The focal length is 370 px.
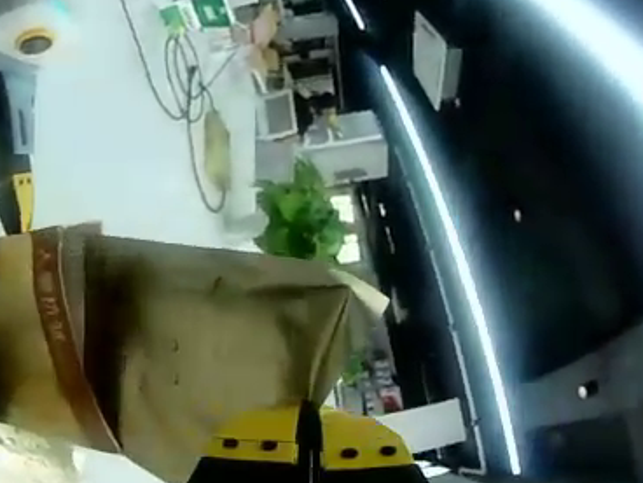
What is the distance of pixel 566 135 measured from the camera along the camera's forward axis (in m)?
2.152

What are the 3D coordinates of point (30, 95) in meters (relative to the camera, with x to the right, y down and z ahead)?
(-0.209, -0.101, 0.188)

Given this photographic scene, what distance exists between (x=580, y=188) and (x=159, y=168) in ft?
8.615

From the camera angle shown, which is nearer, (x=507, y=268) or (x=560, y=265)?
(x=560, y=265)

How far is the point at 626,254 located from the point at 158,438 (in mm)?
2628

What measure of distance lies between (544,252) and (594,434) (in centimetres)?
167.5

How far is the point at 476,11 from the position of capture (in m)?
2.714

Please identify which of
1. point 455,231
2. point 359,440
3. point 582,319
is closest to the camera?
point 359,440

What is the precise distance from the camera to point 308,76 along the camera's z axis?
5679 mm

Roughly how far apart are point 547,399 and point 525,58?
119.04 inches

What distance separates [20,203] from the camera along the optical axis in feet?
0.601

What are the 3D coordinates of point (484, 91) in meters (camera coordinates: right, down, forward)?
(1.534, -1.390, 3.032)

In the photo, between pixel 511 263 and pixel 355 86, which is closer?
pixel 511 263

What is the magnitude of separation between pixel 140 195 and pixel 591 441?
3527 millimetres

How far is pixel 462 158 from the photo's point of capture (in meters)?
3.771

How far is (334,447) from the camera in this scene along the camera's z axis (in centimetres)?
8.6

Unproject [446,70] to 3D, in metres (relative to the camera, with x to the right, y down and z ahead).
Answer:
(1.300, -1.762, 3.404)

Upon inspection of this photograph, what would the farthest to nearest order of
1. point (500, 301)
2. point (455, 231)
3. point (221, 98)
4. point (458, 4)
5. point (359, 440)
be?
point (455, 231)
point (500, 301)
point (458, 4)
point (221, 98)
point (359, 440)

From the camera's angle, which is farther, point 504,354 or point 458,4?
point 504,354

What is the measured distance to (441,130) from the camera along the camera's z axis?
13.287 ft

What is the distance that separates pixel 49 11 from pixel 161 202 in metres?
0.477

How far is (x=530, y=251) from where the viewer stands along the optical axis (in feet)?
9.471

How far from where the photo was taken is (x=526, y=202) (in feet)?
9.252
